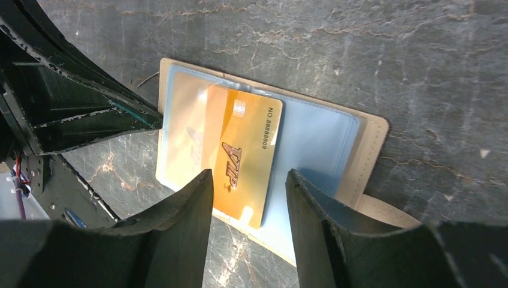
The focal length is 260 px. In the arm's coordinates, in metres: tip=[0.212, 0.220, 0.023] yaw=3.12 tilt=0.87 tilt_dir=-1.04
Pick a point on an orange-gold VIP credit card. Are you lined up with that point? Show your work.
Orange-gold VIP credit card: pixel (251, 121)
Where the gripper would land if it went straight down: (261, 168)
Error right in the image: about -0.006 m
Error up in the image: about 0.029 m
Image right, in the arm's axes = (cos(yaw), sin(yaw)) = (cos(3.12), sin(3.12)) = (-1.000, 0.022)
Image up, in the arm's axes = (-sin(yaw), cos(yaw)) = (-0.022, -1.000)
Move = error right * image right + error up * image up = -0.006 * (-1.000, 0.022) + 0.029 * (-0.022, -1.000) = (0.005, -0.029) m
New position = tip + move = (0.212, 0.220) + (0.005, -0.029) = (0.217, 0.191) m
Distance to move = sqrt(0.005^2 + (-0.029)^2) = 0.029 m
Lined up (within 0.02 m)? 0.029 >= 0.02, so no
